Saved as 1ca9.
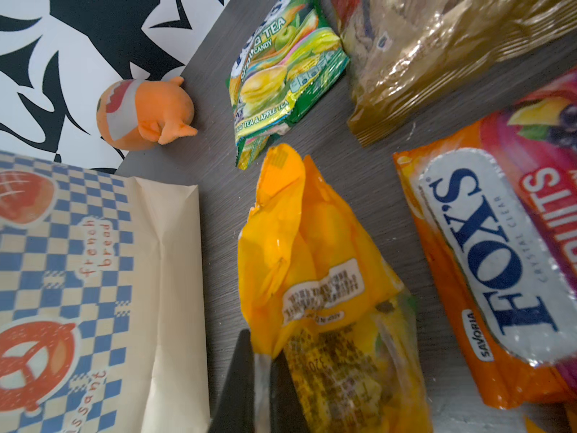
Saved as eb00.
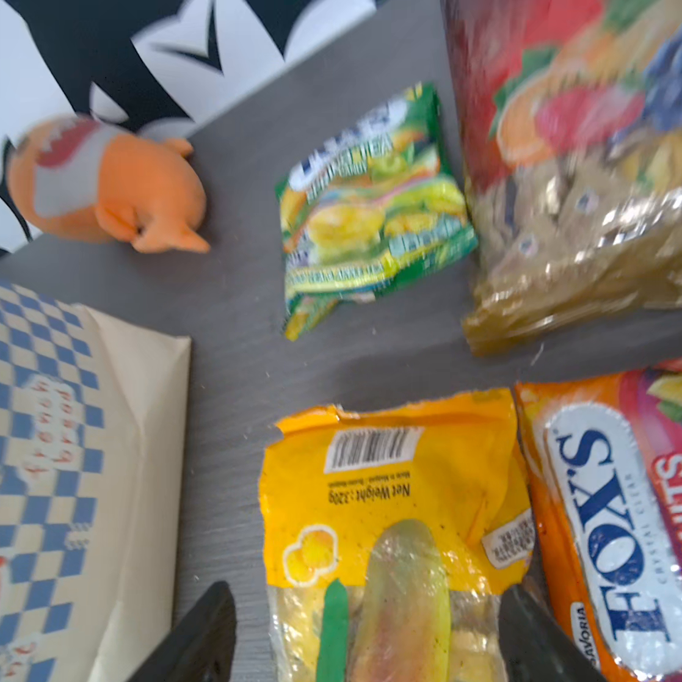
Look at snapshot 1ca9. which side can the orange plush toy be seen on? Left.
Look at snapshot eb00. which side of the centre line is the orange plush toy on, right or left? Left.
